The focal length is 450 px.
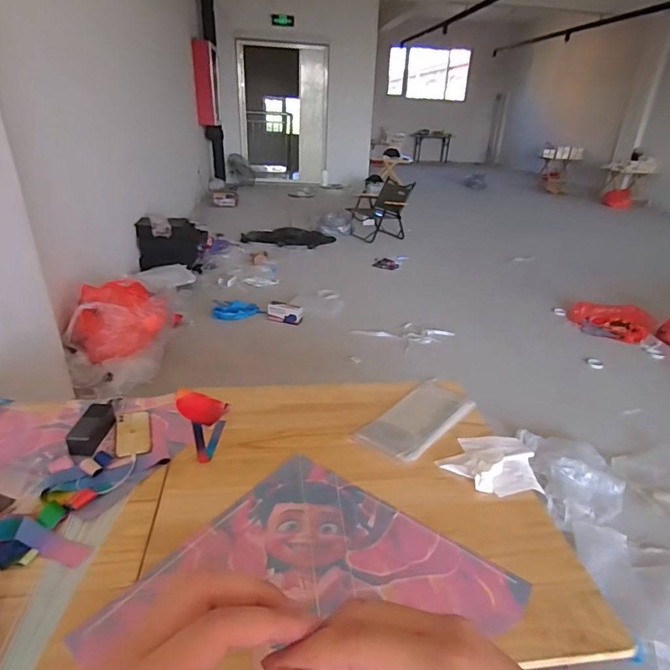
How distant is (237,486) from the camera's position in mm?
937

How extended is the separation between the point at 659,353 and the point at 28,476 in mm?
2697

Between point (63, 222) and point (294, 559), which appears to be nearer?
point (294, 559)

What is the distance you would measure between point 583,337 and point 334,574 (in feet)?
7.491

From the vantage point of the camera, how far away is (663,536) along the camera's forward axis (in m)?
1.372

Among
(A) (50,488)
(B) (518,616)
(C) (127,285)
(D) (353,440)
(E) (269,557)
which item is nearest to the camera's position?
(B) (518,616)

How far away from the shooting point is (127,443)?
1012 mm

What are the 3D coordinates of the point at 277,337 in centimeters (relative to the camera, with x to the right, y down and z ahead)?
(-32.8, 1.7, 257.3)

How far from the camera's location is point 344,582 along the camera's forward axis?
0.759 m

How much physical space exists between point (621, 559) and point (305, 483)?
3.583 ft

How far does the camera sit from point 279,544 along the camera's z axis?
814mm

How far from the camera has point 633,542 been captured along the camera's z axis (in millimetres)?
1398

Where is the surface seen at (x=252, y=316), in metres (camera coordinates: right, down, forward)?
(-0.496, -0.112, 2.726)

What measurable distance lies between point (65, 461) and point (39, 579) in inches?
10.60

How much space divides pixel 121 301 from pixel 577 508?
2009mm

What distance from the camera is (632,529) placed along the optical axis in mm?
1419

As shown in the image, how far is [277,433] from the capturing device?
1.077 meters

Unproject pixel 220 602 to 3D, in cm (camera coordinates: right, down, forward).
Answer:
(-5.6, 13.1, 22.3)

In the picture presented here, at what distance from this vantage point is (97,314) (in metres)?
2.029

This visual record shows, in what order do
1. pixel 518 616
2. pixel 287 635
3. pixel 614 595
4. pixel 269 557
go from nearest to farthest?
pixel 287 635
pixel 518 616
pixel 269 557
pixel 614 595

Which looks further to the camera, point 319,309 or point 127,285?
point 319,309

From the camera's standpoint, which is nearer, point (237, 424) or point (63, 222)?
point (237, 424)

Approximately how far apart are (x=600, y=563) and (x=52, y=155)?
2773 mm
